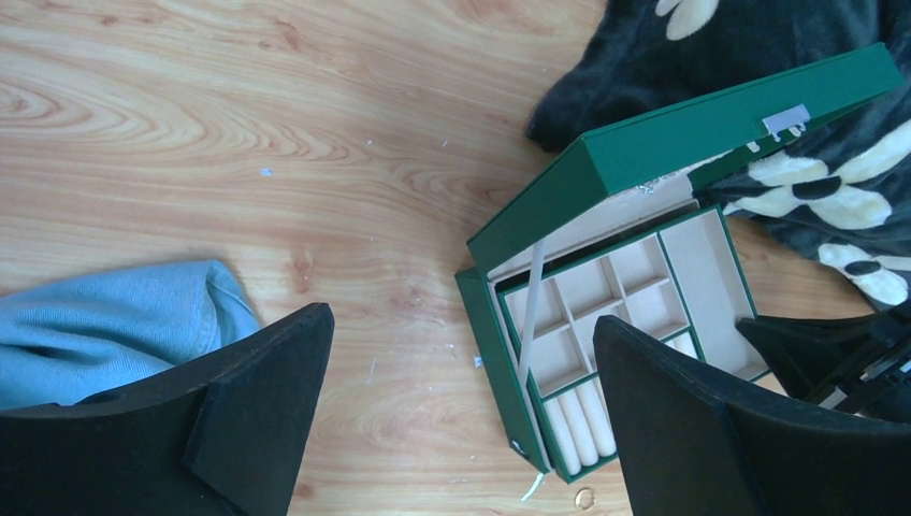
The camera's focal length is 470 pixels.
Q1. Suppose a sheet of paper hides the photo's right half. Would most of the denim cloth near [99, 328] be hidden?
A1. No.

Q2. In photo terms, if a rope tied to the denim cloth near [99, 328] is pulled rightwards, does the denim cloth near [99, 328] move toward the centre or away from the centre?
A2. Toward the centre.

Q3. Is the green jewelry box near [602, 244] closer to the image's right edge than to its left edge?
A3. Yes.

